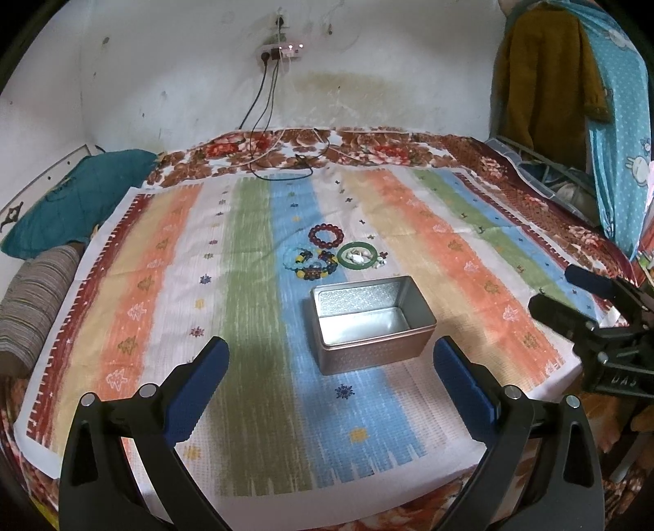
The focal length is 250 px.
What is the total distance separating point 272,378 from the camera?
0.284 m

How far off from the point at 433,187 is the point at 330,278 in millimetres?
562

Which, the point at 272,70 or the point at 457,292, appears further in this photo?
the point at 272,70

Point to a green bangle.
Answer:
(360,257)

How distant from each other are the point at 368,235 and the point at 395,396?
0.338 m

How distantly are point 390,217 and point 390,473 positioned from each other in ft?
1.718

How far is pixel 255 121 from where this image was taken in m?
0.904

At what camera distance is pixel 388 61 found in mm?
815

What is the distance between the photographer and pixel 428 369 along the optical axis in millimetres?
297

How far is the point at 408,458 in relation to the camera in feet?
0.656

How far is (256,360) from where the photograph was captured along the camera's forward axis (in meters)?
0.300

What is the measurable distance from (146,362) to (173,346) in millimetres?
52

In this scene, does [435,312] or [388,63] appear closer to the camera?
[435,312]

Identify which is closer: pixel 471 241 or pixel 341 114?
pixel 471 241

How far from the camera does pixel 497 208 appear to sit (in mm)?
715

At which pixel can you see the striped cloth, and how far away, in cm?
(429, 253), 49.2 cm

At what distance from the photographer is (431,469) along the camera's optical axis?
0.606ft

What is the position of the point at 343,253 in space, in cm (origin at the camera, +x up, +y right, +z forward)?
(3.0, 2.3, 47.9)

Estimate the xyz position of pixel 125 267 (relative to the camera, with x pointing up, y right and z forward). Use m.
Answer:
(0.004, -0.447, 0.412)
